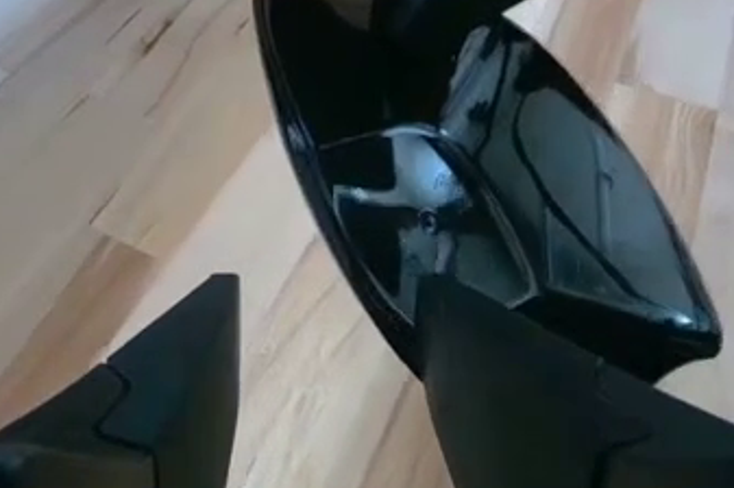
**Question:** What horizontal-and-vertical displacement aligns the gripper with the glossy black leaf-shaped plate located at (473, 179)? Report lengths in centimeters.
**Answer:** 3.1 centimetres right and 0.9 centimetres up, roughly.

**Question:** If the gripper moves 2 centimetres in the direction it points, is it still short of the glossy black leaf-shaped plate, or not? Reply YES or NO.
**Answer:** YES

